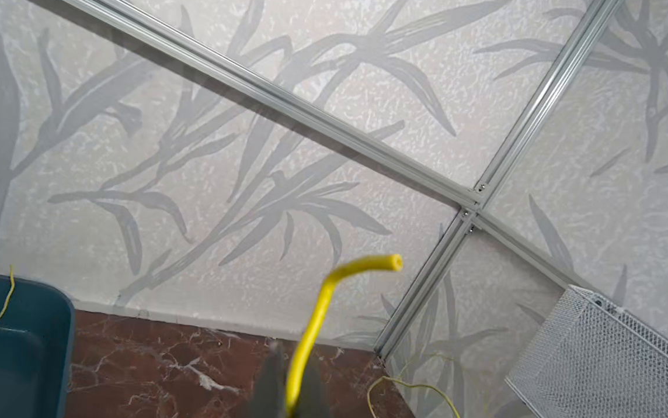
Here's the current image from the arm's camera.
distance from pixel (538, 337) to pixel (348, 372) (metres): 0.34
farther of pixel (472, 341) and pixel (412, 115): pixel (472, 341)
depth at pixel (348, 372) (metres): 0.82
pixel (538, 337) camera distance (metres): 0.67
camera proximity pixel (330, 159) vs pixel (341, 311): pixel (330, 159)
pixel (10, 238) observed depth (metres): 0.50
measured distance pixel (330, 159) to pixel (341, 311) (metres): 0.35
